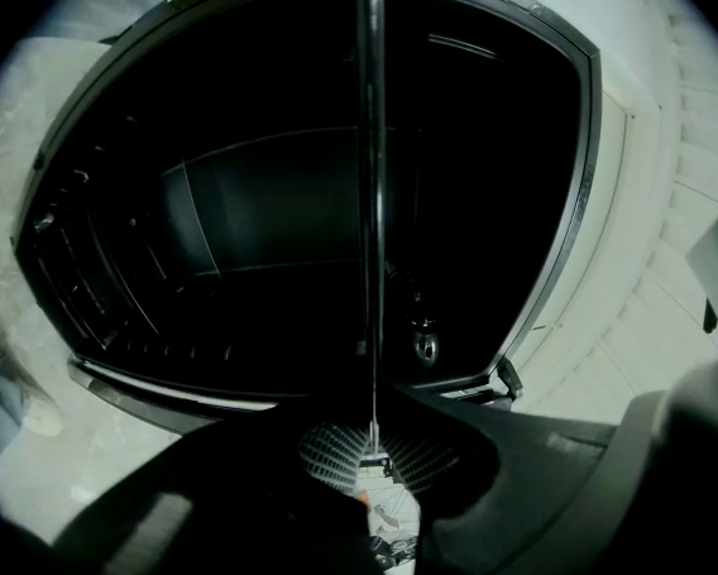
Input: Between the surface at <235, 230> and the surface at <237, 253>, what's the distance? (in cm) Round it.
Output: Just about 5 centimeters.
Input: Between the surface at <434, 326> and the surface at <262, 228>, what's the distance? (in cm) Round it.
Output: Just about 38 centimeters.
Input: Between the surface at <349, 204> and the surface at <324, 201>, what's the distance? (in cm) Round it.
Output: Just about 5 centimeters.
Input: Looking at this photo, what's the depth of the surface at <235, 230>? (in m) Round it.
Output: It's 0.37 meters away.
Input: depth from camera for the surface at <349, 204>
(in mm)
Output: 352 millimeters from the camera.
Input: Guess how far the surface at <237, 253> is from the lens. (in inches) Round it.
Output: That's 16 inches.
